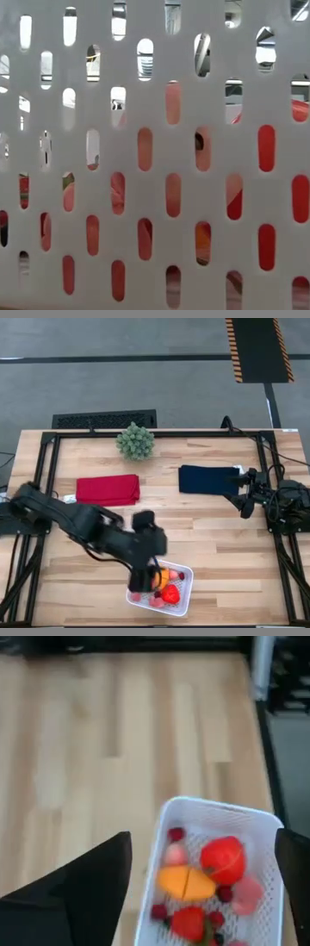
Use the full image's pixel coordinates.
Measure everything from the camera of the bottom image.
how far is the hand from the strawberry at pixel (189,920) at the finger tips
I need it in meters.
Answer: Around 0.262 m to the strawberry at pixel (189,920).
